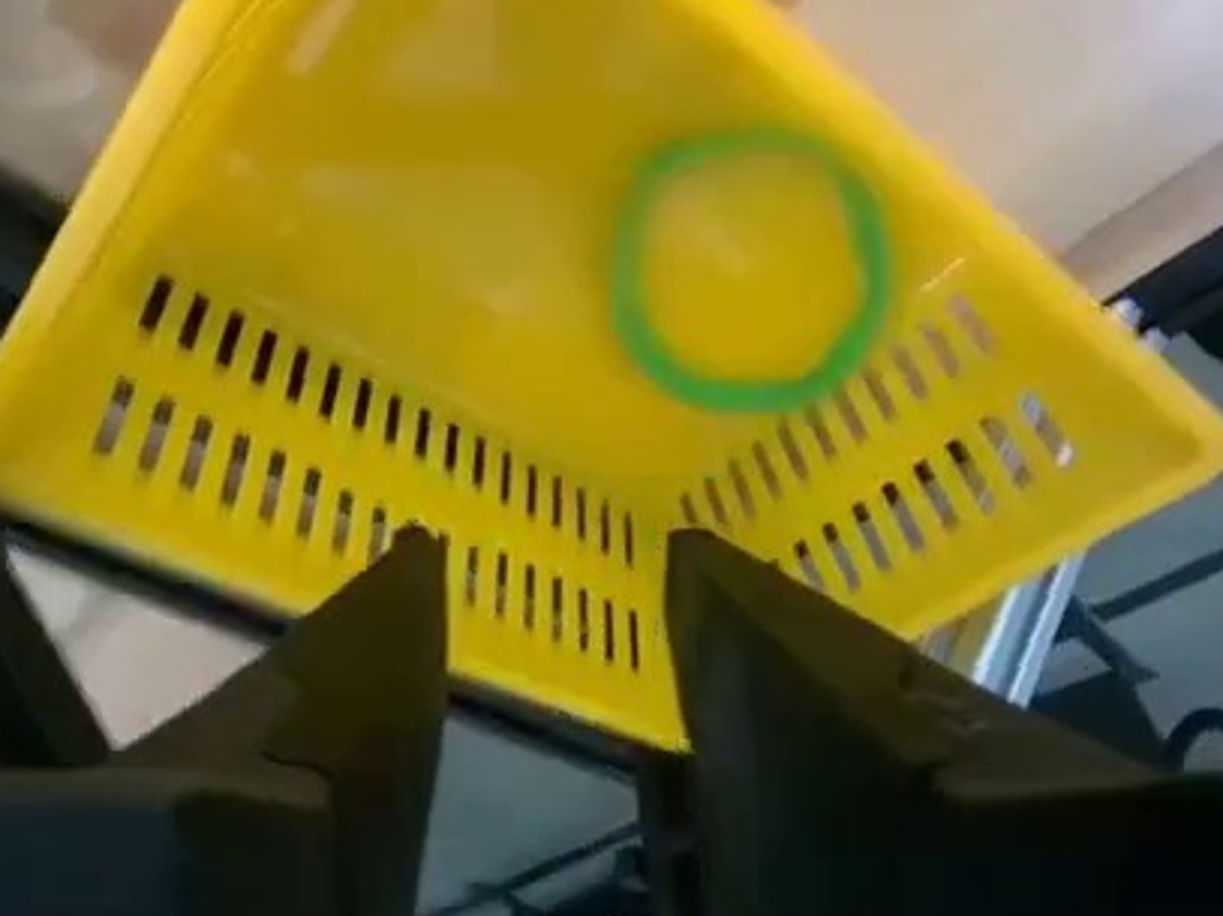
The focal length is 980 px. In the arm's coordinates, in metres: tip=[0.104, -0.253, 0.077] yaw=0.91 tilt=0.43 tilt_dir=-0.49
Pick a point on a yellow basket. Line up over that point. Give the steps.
Yellow basket: at (407, 274)
Where the gripper would land: (492, 174)
Gap right in the image ≈ -0.017 m
Gap up in the image ≈ -0.021 m
Image right, in the arm's axes = (cos(yaw), sin(yaw)) = (cos(0.91), sin(0.91)) = (0.614, 0.790)
Image up, in the arm's axes = (-sin(yaw), cos(yaw)) = (-0.790, 0.614)
Move = gap right × image right + gap up × image up = -0.017 × (0.614, 0.790) + (-0.021) × (-0.790, 0.614) = (0.006, -0.026) m
Target = tip + move = (0.104, -0.253) + (0.006, -0.026) = (0.110, -0.279) m
Length of the move = √(0.006² + (-0.026)²) = 0.027 m
Lined up before moving (within 0.02 m)? 0.027 ≥ 0.02, so no
